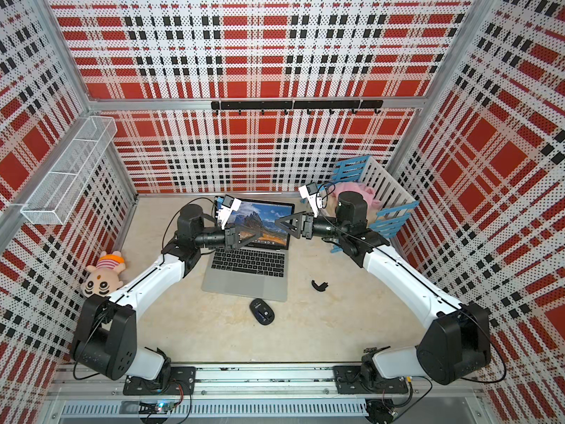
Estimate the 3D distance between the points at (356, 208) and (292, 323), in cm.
47.0
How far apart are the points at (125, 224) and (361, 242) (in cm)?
101.0
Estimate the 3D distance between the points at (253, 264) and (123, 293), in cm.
57.8
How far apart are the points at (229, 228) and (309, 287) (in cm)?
45.3
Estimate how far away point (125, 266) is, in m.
0.936
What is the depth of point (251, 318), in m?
0.871
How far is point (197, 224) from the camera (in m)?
0.639
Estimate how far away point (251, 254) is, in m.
1.020
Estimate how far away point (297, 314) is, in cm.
87.7
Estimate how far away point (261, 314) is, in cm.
85.2
